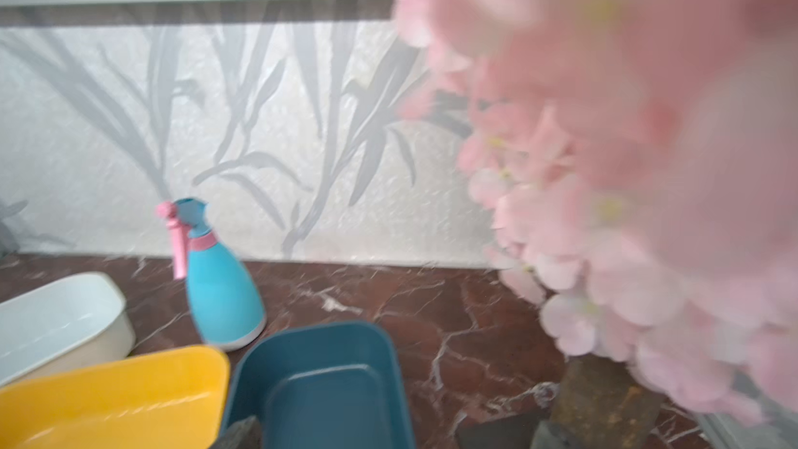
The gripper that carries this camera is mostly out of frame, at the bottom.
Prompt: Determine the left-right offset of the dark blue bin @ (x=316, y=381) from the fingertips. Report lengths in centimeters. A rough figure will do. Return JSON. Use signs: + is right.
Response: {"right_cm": -9}

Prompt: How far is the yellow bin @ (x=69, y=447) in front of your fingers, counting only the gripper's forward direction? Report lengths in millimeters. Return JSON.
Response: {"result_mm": 146}

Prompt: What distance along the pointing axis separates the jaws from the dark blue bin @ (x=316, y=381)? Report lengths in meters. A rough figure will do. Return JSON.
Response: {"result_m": 0.22}

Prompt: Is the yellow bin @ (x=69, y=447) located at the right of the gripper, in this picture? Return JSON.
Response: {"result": false}

